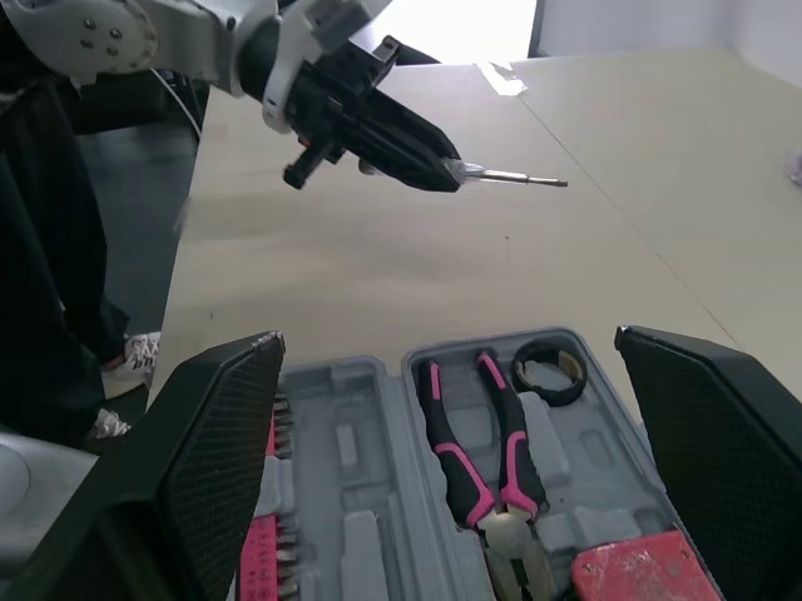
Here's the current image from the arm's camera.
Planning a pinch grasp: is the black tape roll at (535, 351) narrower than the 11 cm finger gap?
yes
